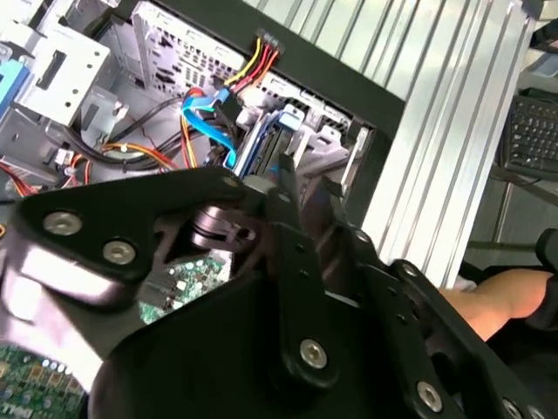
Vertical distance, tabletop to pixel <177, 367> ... 35 cm
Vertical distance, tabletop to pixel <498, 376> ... 34 cm
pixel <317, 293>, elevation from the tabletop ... 34 cm
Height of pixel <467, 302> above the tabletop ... 4 cm
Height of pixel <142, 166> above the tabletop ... 5 cm
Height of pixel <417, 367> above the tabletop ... 35 cm
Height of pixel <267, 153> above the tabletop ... 15 cm
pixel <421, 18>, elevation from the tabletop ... 0 cm
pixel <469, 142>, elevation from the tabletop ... 0 cm
